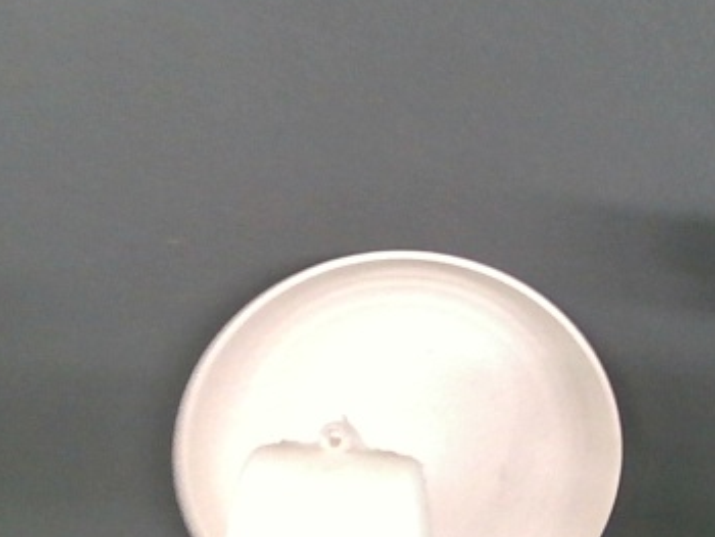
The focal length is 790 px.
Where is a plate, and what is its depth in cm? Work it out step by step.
Position in the image: (450, 364)
Edge pixels: (195, 371), (613, 498)
Span in pixels = sqrt((613 - 195)**2 + (498 - 371)**2) = 437 px
Real span ~ 19.7 cm
Depth = focal length * real span / span in pixels = 790 * 19.7 / 437 = 35.6 cm
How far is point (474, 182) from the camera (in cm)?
34.4
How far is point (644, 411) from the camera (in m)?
0.377
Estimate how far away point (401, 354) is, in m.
0.361
